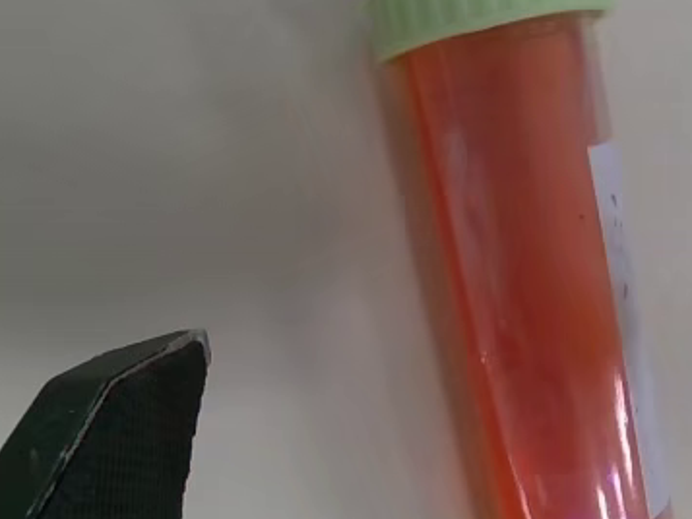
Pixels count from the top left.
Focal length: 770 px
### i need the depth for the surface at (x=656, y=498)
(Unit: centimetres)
Roughly 11.7 cm from the viewpoint.

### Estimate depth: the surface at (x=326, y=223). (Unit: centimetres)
Roughly 12.6 cm.

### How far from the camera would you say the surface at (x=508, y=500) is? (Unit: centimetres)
Roughly 11.8 cm.

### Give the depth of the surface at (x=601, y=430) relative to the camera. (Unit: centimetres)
Roughly 11.0 cm from the viewpoint.

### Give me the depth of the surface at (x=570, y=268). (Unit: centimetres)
About 10.8 cm from the camera.

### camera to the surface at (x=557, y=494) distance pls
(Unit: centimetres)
Maybe 11.3 cm.

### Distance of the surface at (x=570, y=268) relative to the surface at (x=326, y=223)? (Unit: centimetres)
Looks like 4.0 cm.

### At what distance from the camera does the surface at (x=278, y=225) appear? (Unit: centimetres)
Looks like 12.4 cm.

